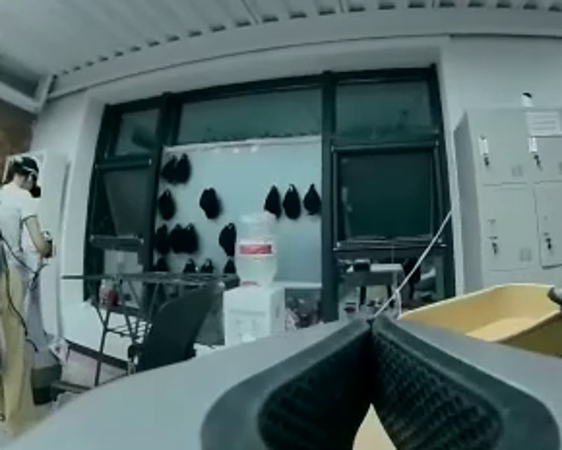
Distance of point x=187, y=183 from the lens?
11.5 feet
Find the distance between point x=371, y=187 and the camera.
9.2 feet
Guess how far point x=239, y=74 is from the lens.
10.4 feet
Is the separation between point x=309, y=257 and the camera under 13 feet? True or false?
true
